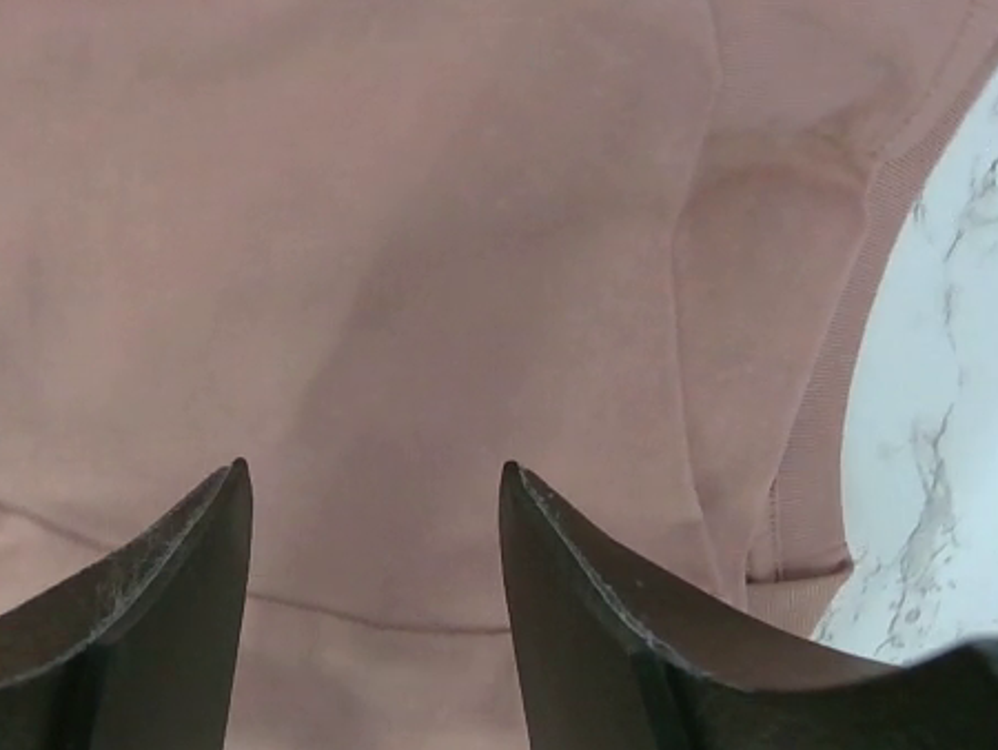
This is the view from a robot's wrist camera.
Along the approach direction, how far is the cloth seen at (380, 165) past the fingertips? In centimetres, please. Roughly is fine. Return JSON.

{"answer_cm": 7}

